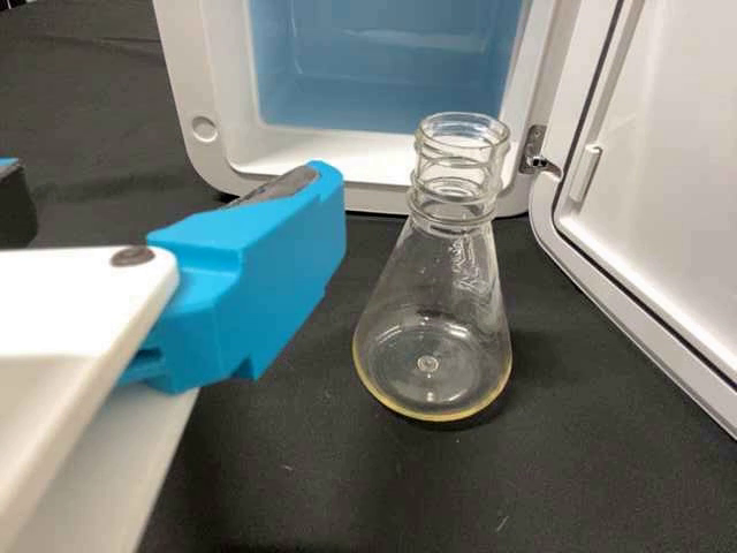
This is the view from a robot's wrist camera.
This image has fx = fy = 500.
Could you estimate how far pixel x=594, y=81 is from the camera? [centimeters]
28.5 cm
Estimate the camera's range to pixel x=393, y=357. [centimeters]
24.1 cm
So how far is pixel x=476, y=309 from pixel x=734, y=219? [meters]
0.123 m
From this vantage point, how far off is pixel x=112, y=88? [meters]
0.584 m
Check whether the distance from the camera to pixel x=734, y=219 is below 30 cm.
yes
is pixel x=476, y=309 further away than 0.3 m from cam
no
